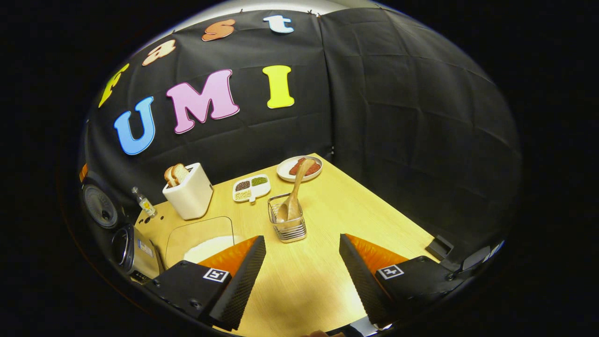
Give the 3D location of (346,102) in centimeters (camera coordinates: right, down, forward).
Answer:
(29.9, -50.4, 82.7)

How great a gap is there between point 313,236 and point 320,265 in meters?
0.094

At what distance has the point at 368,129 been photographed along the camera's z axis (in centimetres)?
80.7

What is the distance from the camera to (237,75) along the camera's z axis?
580 mm

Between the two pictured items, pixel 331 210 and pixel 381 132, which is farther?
pixel 381 132

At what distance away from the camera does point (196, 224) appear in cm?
41.6

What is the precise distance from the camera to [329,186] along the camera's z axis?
0.527 m

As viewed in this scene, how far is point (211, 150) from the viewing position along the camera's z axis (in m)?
0.682

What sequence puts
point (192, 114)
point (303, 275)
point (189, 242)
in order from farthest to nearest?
point (192, 114) → point (189, 242) → point (303, 275)

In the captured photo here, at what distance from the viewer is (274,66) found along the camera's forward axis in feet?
2.108

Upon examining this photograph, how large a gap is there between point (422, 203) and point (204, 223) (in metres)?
1.122

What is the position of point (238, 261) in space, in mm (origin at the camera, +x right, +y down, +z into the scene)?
(-46, 76, 88)

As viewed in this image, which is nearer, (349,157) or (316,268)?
(316,268)

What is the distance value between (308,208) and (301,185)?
142mm

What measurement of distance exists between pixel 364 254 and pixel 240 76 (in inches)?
34.99

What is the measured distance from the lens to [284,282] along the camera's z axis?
23.1 centimetres

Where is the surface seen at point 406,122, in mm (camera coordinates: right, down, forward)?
(568, -301, 608)

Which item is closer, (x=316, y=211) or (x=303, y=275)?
(x=303, y=275)

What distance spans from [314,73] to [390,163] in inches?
31.35

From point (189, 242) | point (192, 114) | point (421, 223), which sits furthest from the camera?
point (421, 223)

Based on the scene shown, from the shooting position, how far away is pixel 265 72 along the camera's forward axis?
2.095 ft

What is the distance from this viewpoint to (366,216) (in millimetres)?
370

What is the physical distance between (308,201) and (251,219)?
0.192 m
